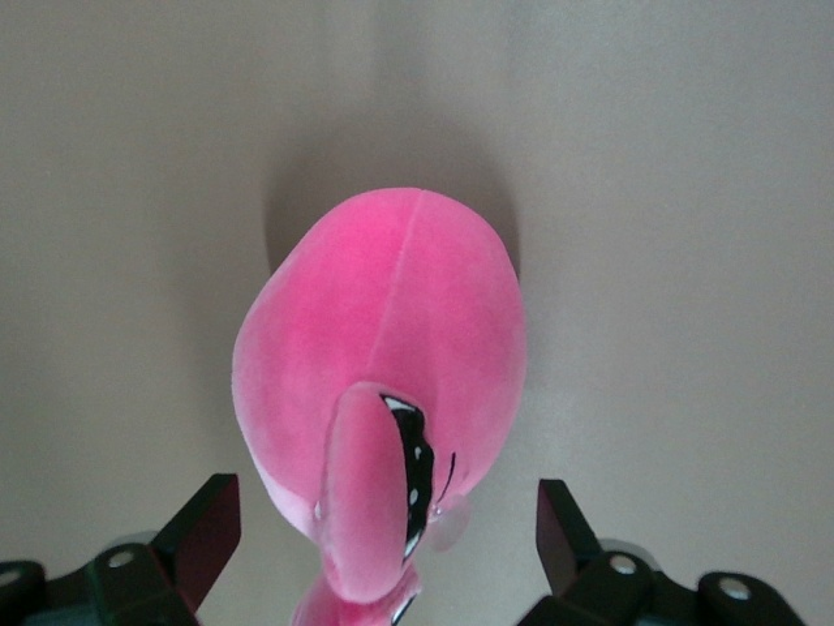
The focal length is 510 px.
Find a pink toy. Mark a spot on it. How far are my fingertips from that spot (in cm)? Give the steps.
Where the fingertips would meet: pixel (389, 509), depth ≈ 16.4 cm
Pink toy: pixel (390, 327), depth ≈ 17.2 cm
Forward = object depth - fingertip depth = 17.2 - 16.4 = 0.8 cm
Right of the fingertips ≈ 0.0 cm
Down from the fingertips ≈ -5.9 cm
Distance = sqrt(forward^2 + right^2 + down^2) = sqrt(0.8^2 + 0.0^2 + (-5.9)^2) = 6.0 cm
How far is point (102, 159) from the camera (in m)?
0.294
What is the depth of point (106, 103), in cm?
27.9
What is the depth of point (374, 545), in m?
0.140
